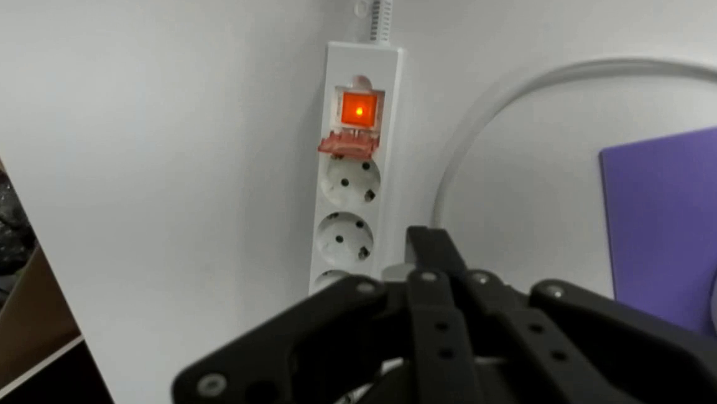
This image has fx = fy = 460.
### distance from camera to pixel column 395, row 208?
~33.3 centimeters.

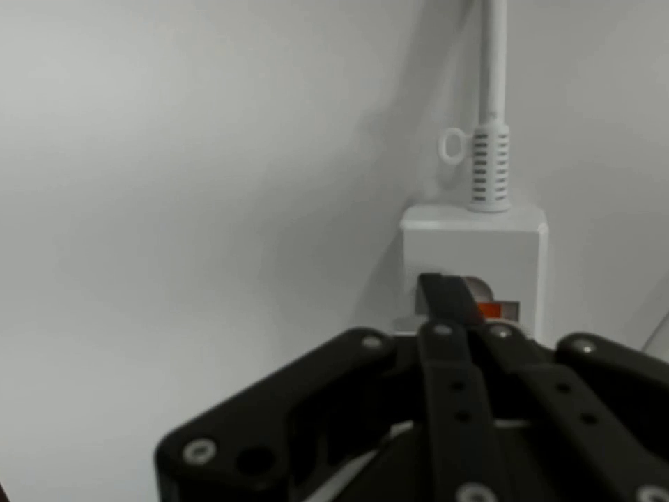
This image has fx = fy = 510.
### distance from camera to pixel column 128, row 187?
~24.1 centimeters.

